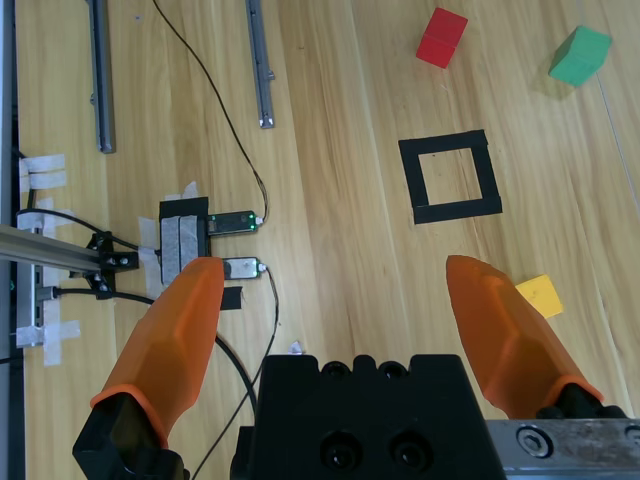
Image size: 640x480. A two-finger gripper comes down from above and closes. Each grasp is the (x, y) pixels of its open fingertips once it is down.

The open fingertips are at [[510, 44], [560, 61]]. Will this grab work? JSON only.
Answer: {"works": false, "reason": "finger_hits_object"}

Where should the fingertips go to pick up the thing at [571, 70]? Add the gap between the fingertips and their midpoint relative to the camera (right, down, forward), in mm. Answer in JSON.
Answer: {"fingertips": [[548, 52], [598, 72]], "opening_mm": 63, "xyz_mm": [303, -222, 463]}

